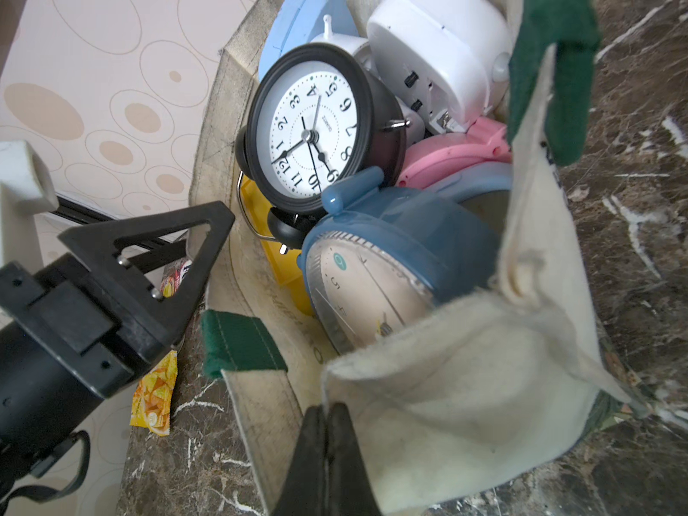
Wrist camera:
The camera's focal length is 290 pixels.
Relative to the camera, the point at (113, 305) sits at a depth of 128 mm.
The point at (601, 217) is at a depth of 254 mm.
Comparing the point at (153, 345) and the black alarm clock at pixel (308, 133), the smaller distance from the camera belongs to the point at (153, 345).
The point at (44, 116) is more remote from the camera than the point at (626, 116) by 210 mm.
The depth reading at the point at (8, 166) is 136 mm.
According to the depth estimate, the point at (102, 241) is 133 mm from the camera.
